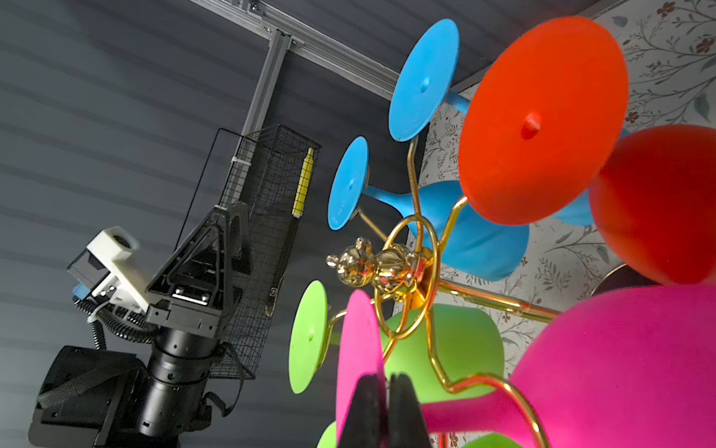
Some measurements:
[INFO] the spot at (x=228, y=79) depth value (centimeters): 73.5
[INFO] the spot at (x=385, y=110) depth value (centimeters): 87.3
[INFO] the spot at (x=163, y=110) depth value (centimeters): 69.2
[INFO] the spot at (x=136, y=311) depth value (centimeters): 37.1
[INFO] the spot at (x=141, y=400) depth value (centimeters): 37.4
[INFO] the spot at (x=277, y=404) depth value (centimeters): 76.2
